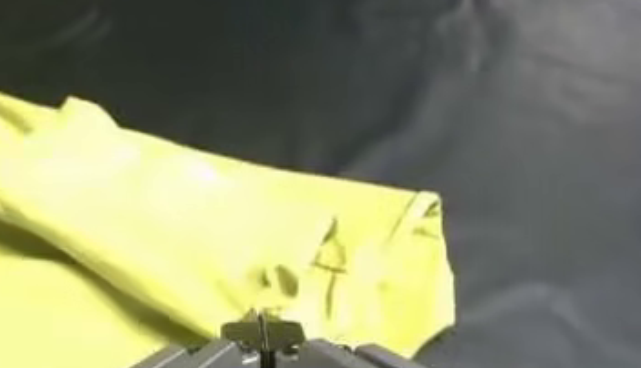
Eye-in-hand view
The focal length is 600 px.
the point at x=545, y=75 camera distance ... 40.0cm
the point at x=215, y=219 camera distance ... 27.9cm
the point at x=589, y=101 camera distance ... 38.6cm
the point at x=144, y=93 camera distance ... 35.1cm
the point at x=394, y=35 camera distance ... 41.3cm
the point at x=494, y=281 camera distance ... 29.0cm
